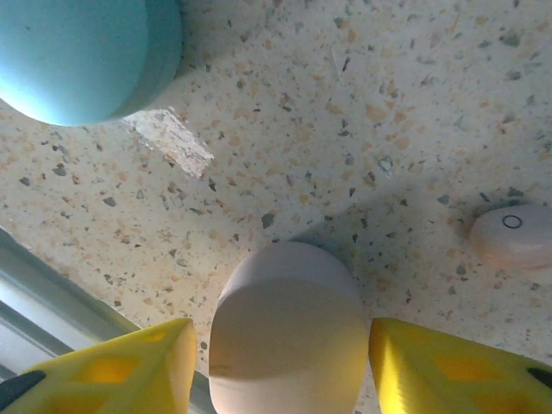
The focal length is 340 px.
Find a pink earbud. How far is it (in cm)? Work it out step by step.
Location: (512, 232)
Edge pixels: (510, 207), (510, 267)
Apparent span = 267 - 207 = 60 px
True span: about 1.6 cm
Depth = focal length * true span / apparent span = 340 * 1.6 / 60 = 9.1 cm
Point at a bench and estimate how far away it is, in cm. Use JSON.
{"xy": [370, 104], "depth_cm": 8.4}
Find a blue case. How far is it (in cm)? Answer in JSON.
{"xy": [78, 52], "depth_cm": 6.3}
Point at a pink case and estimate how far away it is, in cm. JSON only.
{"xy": [290, 320], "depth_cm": 8.1}
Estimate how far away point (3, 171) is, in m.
0.10
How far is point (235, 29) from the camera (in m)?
0.08
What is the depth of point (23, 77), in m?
0.07
